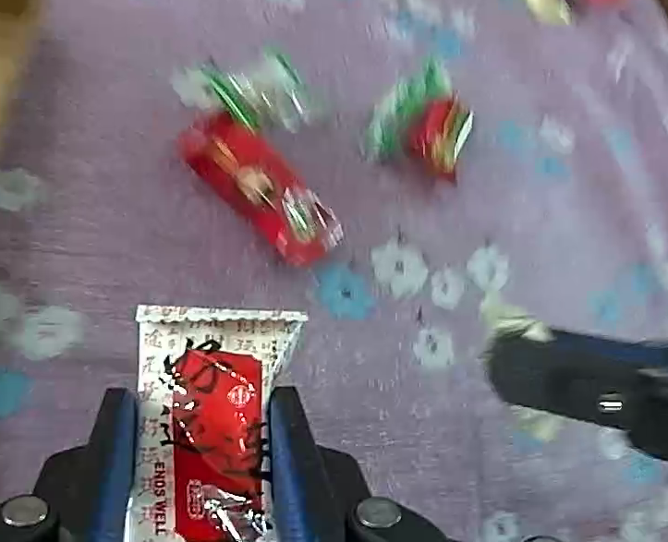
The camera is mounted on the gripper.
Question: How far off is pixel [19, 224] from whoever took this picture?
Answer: Approximately 165 millimeters.

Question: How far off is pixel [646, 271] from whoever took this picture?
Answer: Approximately 310 millimeters.

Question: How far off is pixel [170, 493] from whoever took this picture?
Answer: Approximately 105 millimeters.

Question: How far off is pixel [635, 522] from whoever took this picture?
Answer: Approximately 226 millimeters.

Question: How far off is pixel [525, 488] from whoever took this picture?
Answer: Approximately 207 millimeters.

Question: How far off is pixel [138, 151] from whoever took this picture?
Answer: Approximately 197 millimeters.

